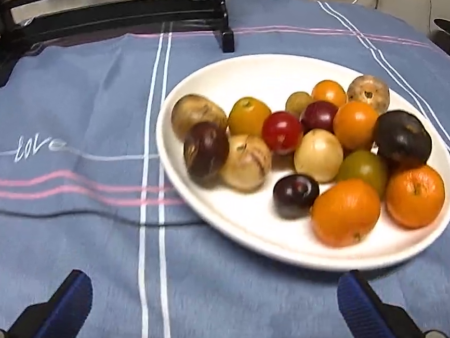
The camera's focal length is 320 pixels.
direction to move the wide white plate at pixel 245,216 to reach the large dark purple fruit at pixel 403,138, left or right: right
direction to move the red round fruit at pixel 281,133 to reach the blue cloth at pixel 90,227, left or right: left
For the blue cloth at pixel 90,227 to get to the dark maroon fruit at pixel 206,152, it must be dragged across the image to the right.
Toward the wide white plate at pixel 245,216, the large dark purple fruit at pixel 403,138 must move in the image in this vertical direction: down.
